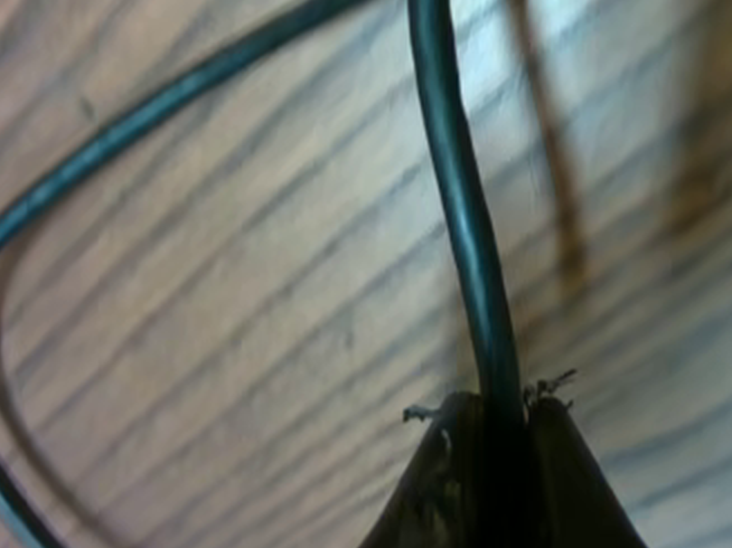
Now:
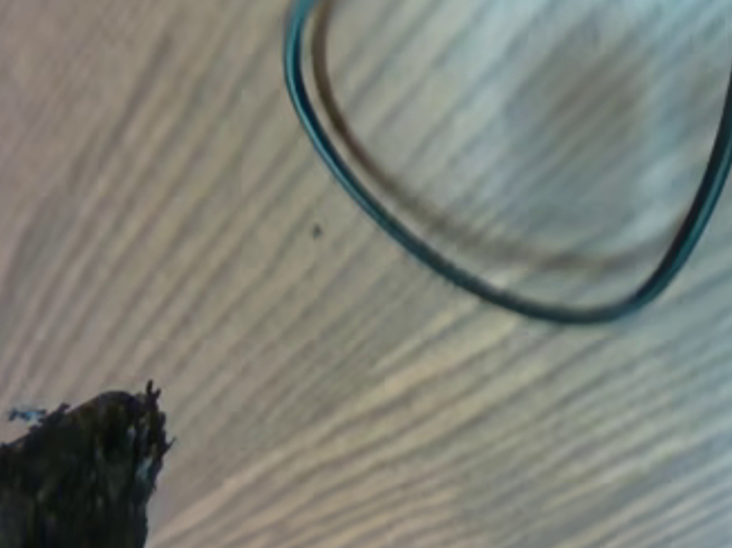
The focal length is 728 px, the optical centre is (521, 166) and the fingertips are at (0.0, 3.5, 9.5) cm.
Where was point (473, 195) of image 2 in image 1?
[182, 522]
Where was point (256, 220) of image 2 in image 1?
out of view
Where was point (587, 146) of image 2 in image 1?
[339, 475]
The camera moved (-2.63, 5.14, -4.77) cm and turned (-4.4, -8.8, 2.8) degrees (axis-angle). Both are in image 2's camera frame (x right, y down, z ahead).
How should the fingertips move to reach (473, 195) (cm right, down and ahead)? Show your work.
In image 1: (182, 522)
Lens distortion: small
Corrected for the turn = (182, 522) rotated by (4.4, 8.8, -2.8) degrees = (333, 450)
Parallax in y = 450 - 195 = 255 px
Pixels from centre = 450 - 166 = 284 px
Depth = (focal length · move down - pixels from centre · move ahead) / parallax = (728 · 5.14 - 284 · (-4.77)) / 255 = (3741.92 - (-1354.68)) / 255 = 5096.6 / 255 = 20.0 cm
Right of the camera = (x - centre x) · depth / focal length = (473 - 521) · 20.0 / 728 = -1.3 cm
Down from the camera = (y - centre y) · depth / focal length = (195 - 166) · 20.0 / 728 = 0.8 cm
From the fingertips = (right, down, depth) - fingertips = (-1.3, 0.8, 20.0) - (0.0, 3.5, 9.5) = (-1.3, -2.7, 10.5) cm
Between the fingers? no
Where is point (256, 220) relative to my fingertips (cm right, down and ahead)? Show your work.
In image 1: out of view, so can't triangulate
Depth by eye ≈ 22.6 cm
Right of the camera = (x - centre x) · depth / focal length = (256 - 521) · 22.6 / 728 = -8.2 cm
Down from the camera = (y - centre y) · depth / focal length = (220 - 166) · 22.6 / 728 = 1.7 cm
From the fingertips = (right, down, depth) - fingertips = (-8.2, 1.7, 22.6) - (0.0, 3.5, 9.5) = (-8.2, -1.8, 13.1) cm
Between the fingers? no
